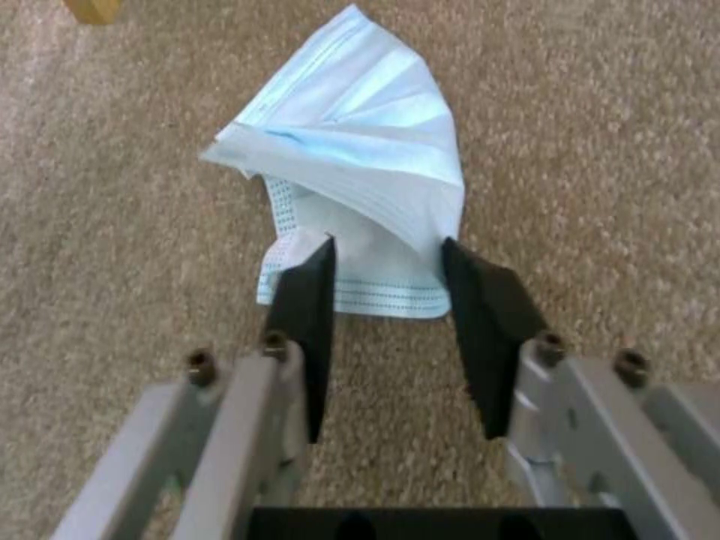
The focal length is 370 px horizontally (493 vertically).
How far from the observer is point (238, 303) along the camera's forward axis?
0.169m

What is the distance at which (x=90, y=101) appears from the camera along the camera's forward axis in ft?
0.749

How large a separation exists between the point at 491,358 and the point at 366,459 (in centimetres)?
7.0

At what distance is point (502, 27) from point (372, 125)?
0.090 metres

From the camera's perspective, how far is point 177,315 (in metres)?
0.173

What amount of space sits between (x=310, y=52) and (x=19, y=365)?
0.605ft

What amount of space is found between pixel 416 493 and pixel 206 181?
153mm

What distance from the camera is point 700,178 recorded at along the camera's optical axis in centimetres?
14.6

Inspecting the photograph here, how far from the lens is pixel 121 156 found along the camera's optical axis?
8.28 inches

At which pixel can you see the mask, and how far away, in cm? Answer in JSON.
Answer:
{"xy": [360, 151], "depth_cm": 14.7}

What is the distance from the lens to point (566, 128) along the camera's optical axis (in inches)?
6.41

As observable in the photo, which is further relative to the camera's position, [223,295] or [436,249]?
[223,295]

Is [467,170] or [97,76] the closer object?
[467,170]

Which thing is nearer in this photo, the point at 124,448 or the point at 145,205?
the point at 124,448

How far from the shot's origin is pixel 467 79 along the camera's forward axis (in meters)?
0.180

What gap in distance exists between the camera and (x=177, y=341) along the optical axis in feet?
0.553

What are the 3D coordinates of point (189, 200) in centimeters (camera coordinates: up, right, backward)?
(2.7, -9.1, -19.1)

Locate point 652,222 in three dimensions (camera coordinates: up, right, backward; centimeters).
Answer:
(1.4, 11.6, -14.5)
